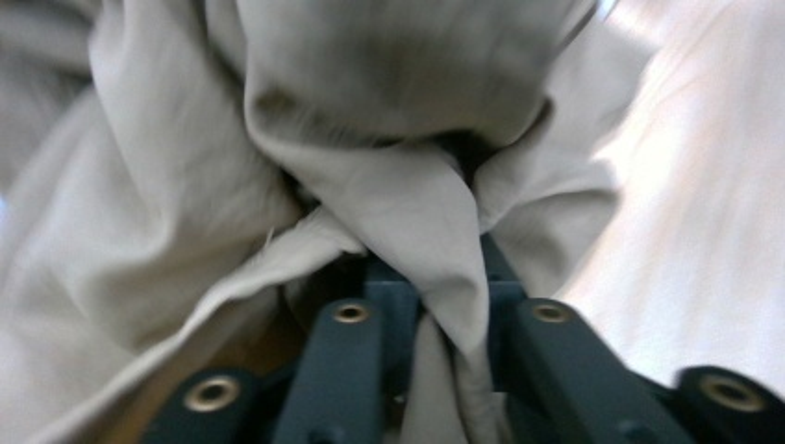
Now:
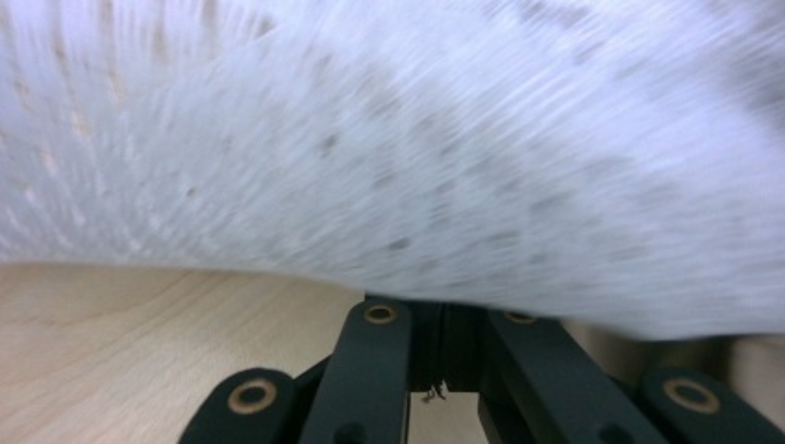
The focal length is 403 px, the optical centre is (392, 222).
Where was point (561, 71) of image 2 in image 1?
out of view
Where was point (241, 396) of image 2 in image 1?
on the gripper
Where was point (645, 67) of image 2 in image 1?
out of view
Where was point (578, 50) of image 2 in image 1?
out of view
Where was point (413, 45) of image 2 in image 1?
out of view
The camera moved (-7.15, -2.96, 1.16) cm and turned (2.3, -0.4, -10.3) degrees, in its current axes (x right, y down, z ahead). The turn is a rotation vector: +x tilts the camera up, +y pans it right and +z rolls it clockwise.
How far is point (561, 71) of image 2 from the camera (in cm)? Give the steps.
In image 1: out of view, so can't triangulate
Estimated depth ≈ 6.3 cm
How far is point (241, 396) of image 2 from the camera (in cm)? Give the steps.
In image 1: it moves with the camera, so can't triangulate
Estimated depth ≈ 5.5 cm
